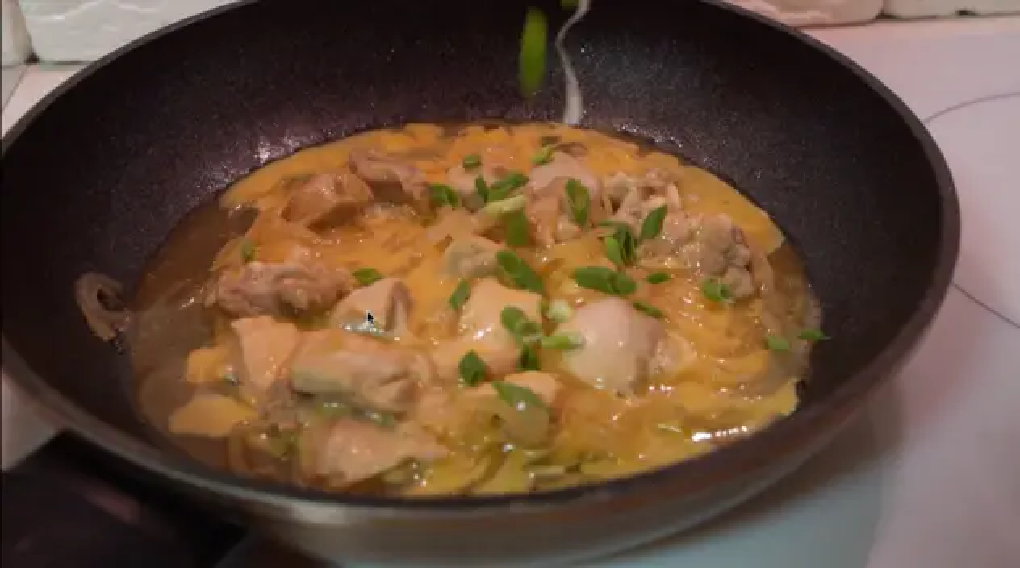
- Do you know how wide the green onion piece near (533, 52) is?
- 0.8 centimeters
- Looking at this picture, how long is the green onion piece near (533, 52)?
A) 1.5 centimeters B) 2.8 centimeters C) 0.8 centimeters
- B) 2.8 centimeters
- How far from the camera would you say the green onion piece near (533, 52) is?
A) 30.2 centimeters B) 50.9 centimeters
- B) 50.9 centimeters
